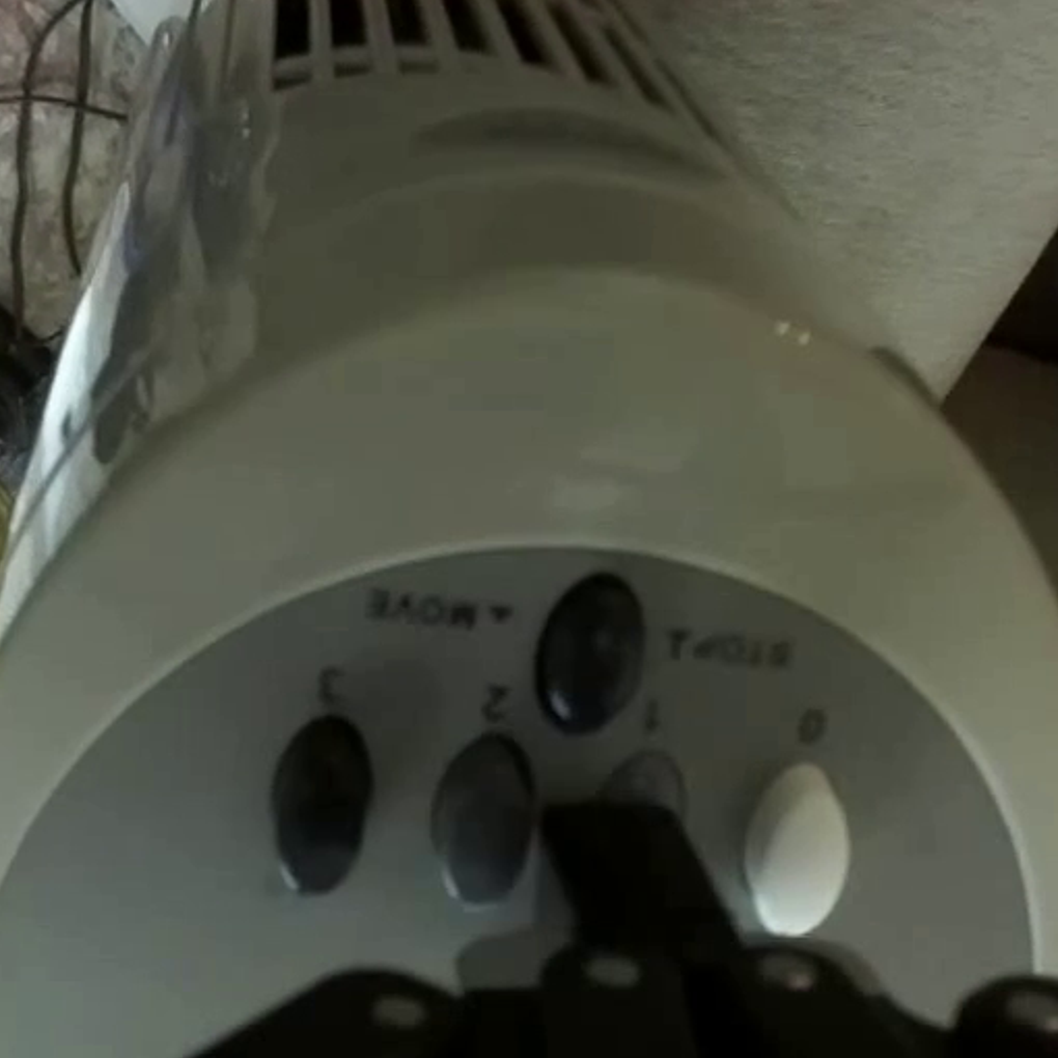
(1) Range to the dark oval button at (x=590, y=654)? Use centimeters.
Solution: 15.6 cm
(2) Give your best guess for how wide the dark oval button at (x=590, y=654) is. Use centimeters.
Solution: 1.1 cm
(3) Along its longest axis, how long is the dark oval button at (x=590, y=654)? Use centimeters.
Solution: 1.7 cm
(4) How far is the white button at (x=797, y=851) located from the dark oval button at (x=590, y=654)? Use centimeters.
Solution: 3.3 cm
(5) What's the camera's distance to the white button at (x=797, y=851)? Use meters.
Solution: 0.164 m
